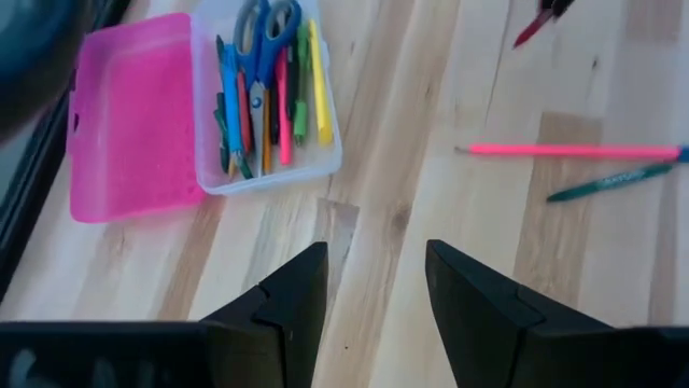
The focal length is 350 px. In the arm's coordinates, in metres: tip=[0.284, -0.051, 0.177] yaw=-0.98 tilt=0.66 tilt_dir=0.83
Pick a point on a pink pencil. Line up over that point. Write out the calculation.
Pink pencil: pixel (665, 152)
Spot straight below the gripper: (402, 284)
Offset right in the image ~ 0.202 m
Offset up in the image ~ 0.092 m
Image right, in the arm's axes = (cos(yaw), sin(yaw)) = (cos(-0.98), sin(-0.98)) = (0.557, -0.830)
Image up, in the arm's axes = (-sin(yaw), cos(yaw)) = (0.830, 0.557)
Move = offset right * image right + offset up * image up = 0.202 * (0.557, -0.830) + 0.092 * (0.830, 0.557) = (0.189, -0.116) m
New position = tip + move = (0.284, -0.051) + (0.189, -0.116) = (0.473, -0.167) m
Distance to move = sqrt(0.189**2 + (-0.116)**2) = 0.222 m
Already lined up (within 0.02 m)? 0.222 >= 0.02, so no
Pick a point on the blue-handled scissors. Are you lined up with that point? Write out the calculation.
Blue-handled scissors: pixel (259, 46)
Spot straight below the gripper: (402, 284)
Offset right in the image ~ -0.128 m
Offset up in the image ~ 0.229 m
Image right, in the arm's axes = (cos(yaw), sin(yaw)) = (cos(-0.98), sin(-0.98)) = (0.557, -0.830)
Image up, in the arm's axes = (-sin(yaw), cos(yaw)) = (0.830, 0.557)
Move = offset right * image right + offset up * image up = -0.128 * (0.557, -0.830) + 0.229 * (0.830, 0.557) = (0.119, 0.234) m
New position = tip + move = (0.284, -0.051) + (0.119, 0.234) = (0.403, 0.183) m
Distance to move = sqrt(0.119**2 + 0.234**2) = 0.263 m
Lined up (within 0.02 m)? 0.263 >= 0.02, so no
